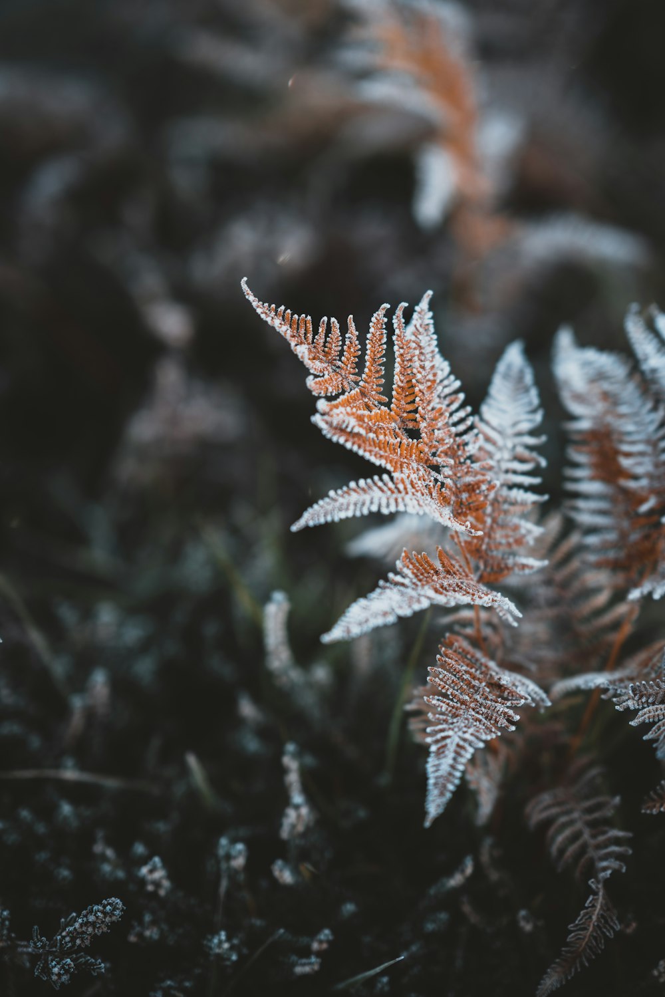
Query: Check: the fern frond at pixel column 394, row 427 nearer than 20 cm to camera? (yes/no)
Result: no
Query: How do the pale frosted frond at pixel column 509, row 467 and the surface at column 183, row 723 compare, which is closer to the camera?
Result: The pale frosted frond at pixel column 509, row 467, by the look of it.
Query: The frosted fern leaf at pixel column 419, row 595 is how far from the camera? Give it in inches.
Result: I'd say 12.3 in.
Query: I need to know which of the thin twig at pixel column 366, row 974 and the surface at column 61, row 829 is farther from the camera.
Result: The surface at column 61, row 829 is deeper.
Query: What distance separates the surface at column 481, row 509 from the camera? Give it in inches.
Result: 13.7 in, roughly.
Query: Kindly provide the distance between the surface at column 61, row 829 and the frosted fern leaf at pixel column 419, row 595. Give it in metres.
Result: 0.234 m
